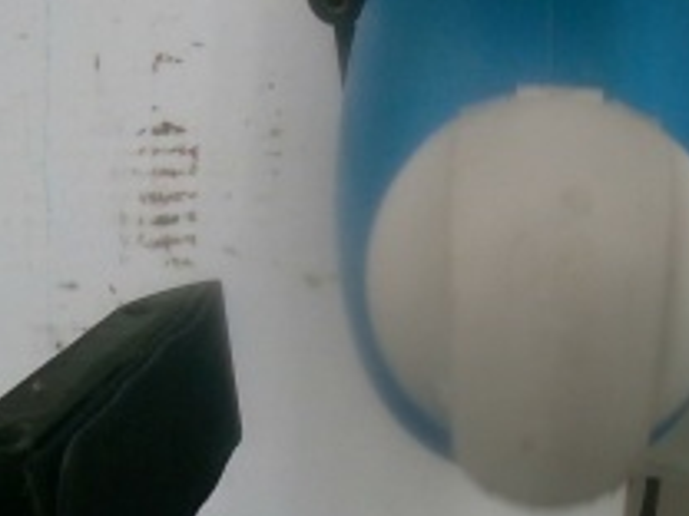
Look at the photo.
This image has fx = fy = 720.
> Please report the distance between the lens and pixel (299, 395). Use millimetres.
Approximately 375 millimeters.
> Please report the distance between the lens and pixel (362, 90). Use millimetres.
Approximately 102 millimeters.
> Please report the distance between the lens and pixel (31, 124). Use millimetres.
Approximately 399 millimeters.
> Please report the distance between the lens and pixel (584, 362). Use millimetres.
Approximately 76 millimeters.
> Please report the distance between the lens and pixel (419, 372). Use millimetres.
Approximately 82 millimeters.
> Please report the distance between the lens and pixel (167, 441). Use millimetres.
Approximately 84 millimeters.
> Need depth of pixel (34, 511) from the camera. Use millimetres.
Approximately 65 millimeters.
